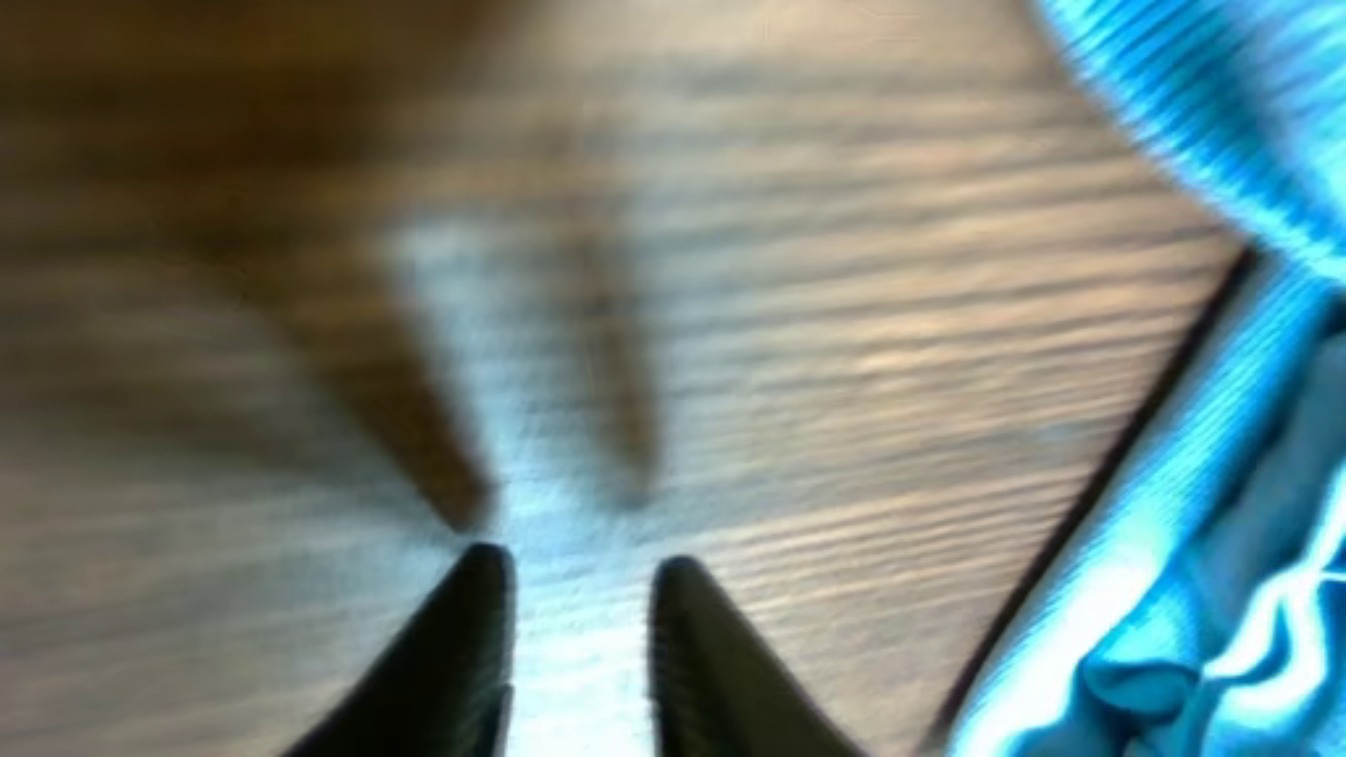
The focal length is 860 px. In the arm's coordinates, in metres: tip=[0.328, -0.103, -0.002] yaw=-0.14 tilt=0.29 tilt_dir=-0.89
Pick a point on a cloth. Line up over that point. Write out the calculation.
Cloth: pixel (1218, 629)
Where the gripper would land: (565, 530)
Offset right in the image ≈ 0.099 m
Offset up in the image ≈ -0.035 m
Image right, in the arm's axes = (cos(yaw), sin(yaw)) = (cos(-0.14), sin(-0.14)) = (0.990, -0.140)
Image up, in the arm's axes = (-sin(yaw), cos(yaw)) = (0.140, 0.990)
Move = offset right · image right + offset up · image up = 0.099 · (0.990, -0.140) + (-0.035) · (0.140, 0.990) = (0.093, -0.049) m
Goal = tip + move = (0.328, -0.103) + (0.093, -0.049) = (0.421, -0.152) m
Distance to move = √(0.093² + (-0.049)²) = 0.105 m
Already lined up (within 0.02 m)? 0.105 ≥ 0.02, so no
